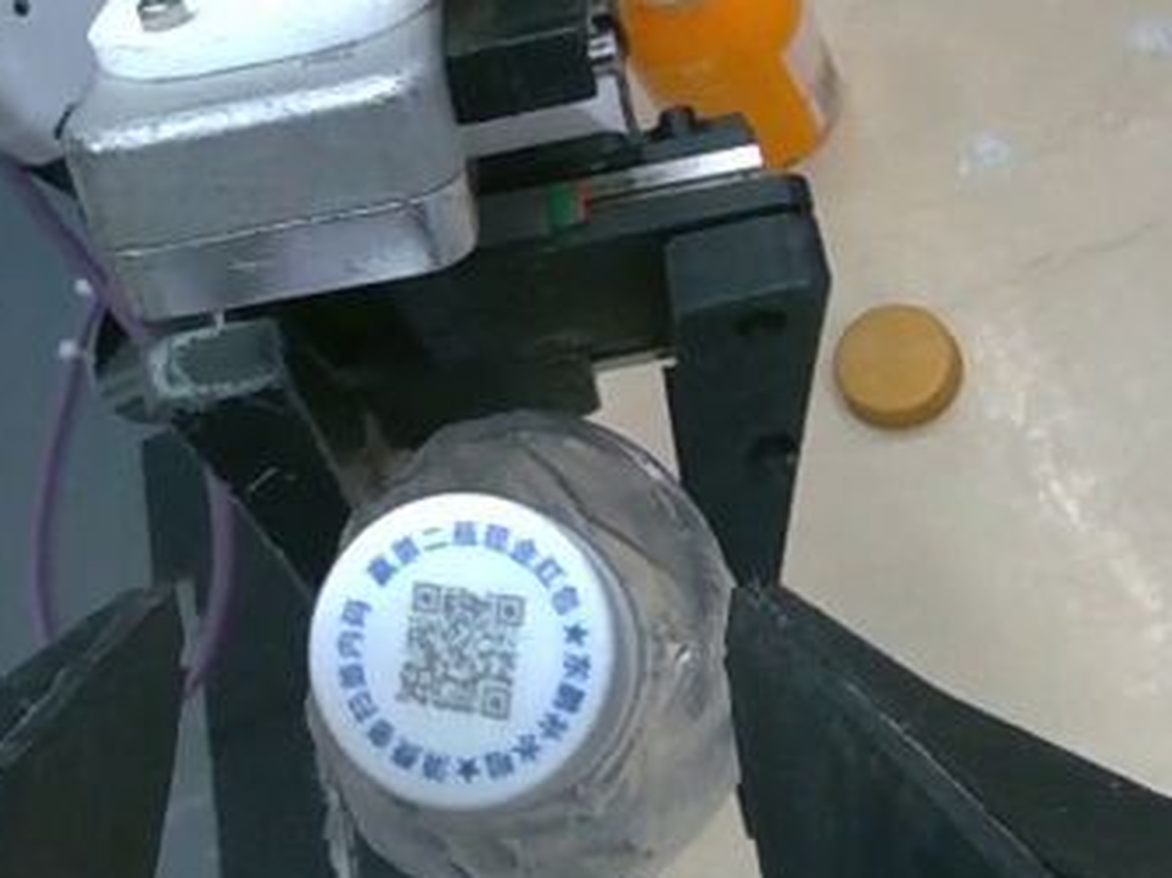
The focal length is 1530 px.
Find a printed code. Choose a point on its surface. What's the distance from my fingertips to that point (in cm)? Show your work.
Where the fingertips would meet: pixel (453, 617), depth ≈ 14.6 cm
Printed code: pixel (467, 627), depth ≈ 14.0 cm
Ahead = object depth - fingertip depth = 14.0 - 14.6 = -0.6 cm
Right of the fingertips ≈ 0.1 cm
Down from the fingertips ≈ 0.0 cm
Distance = √(ahead² + right² + down²) = √((-0.6)² + 0.1² + 0.0²) = 0.6 cm
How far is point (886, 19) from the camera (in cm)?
56.8
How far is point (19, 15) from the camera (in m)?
0.483
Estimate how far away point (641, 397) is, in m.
0.541
